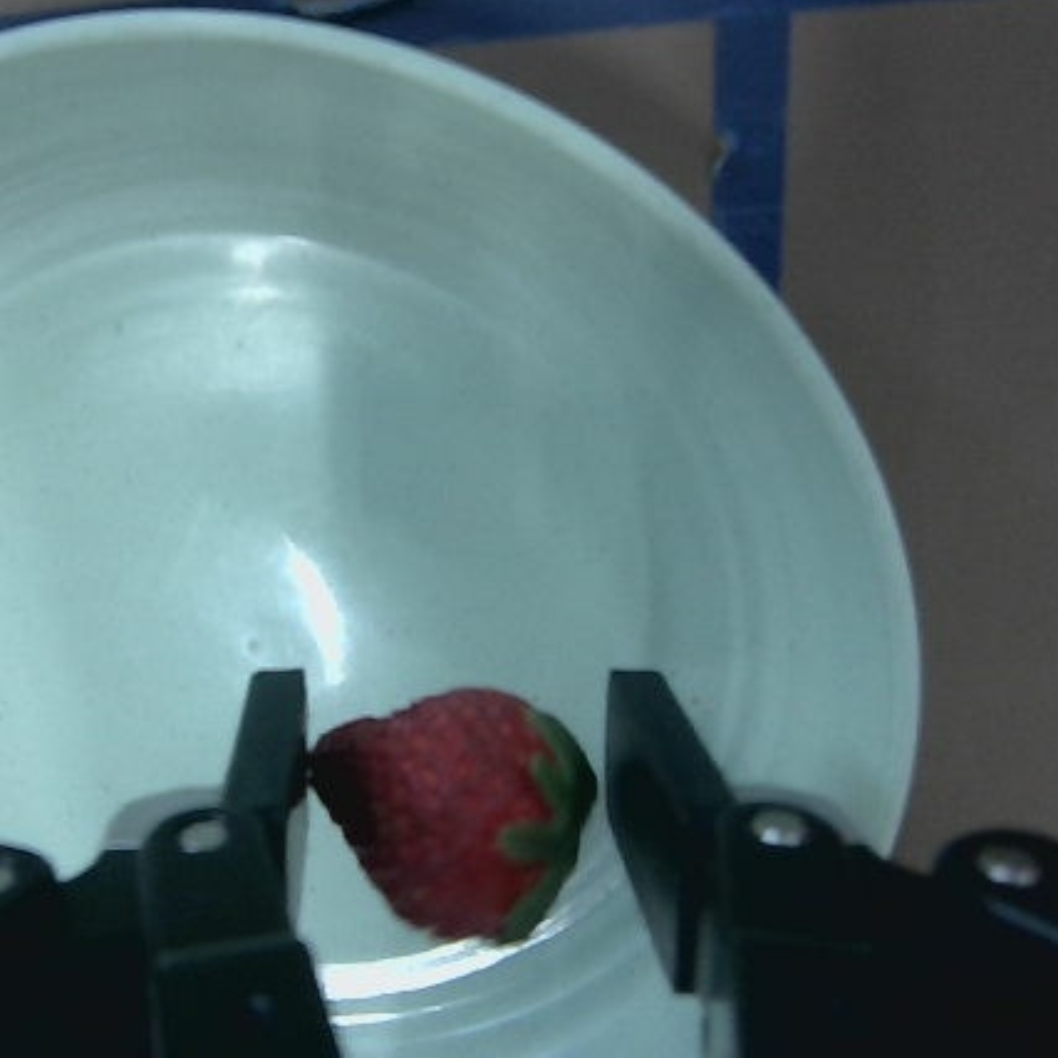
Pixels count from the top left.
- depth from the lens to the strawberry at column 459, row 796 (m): 0.14
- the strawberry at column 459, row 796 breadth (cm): 3
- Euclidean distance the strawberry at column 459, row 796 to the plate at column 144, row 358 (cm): 8
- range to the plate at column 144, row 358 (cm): 18
